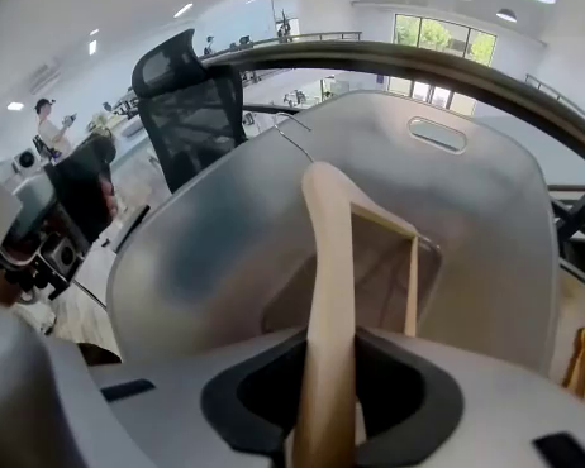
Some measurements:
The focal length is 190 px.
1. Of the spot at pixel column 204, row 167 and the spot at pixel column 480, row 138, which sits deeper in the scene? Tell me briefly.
That's the spot at pixel column 204, row 167.
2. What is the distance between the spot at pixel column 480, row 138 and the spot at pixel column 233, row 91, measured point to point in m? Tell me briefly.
Roughly 0.63 metres.
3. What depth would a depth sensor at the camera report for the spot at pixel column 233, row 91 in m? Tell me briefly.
0.50 metres, roughly.
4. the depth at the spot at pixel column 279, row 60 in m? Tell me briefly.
It's roughly 0.47 metres from the lens.
